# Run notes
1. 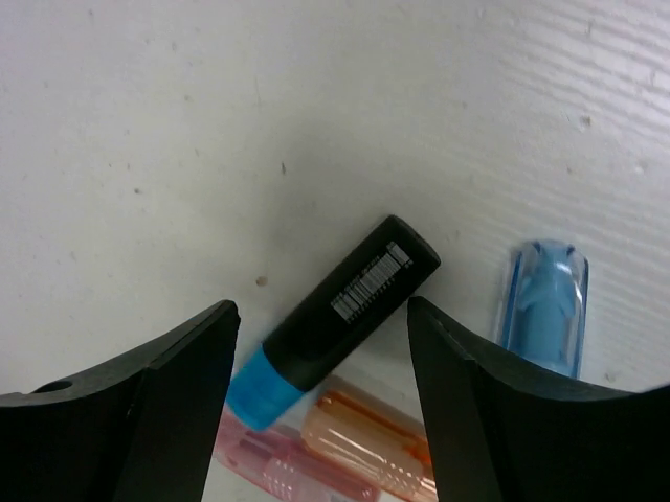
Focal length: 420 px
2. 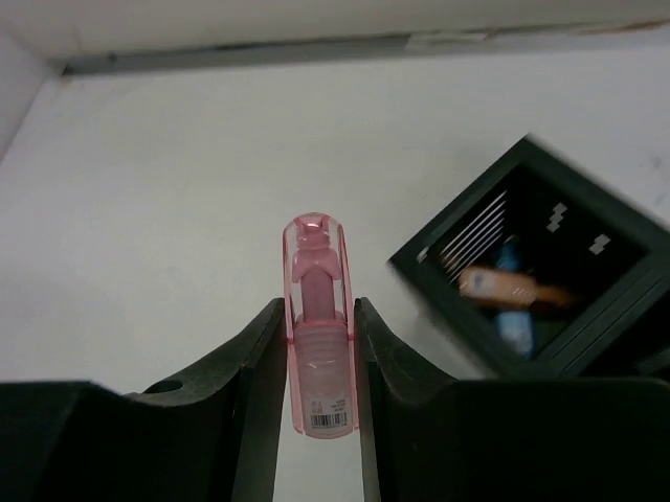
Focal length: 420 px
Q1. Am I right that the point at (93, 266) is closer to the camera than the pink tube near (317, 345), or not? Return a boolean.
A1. False

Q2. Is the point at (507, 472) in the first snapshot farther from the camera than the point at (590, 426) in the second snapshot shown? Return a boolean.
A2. True

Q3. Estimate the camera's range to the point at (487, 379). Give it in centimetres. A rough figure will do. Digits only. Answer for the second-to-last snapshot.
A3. 8

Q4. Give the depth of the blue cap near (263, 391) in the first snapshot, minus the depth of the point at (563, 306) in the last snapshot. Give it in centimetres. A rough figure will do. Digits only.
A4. -12

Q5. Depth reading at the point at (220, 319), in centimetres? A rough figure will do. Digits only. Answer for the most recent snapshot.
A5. 40

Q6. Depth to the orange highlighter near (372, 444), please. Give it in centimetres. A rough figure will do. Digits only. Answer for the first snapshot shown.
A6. 16

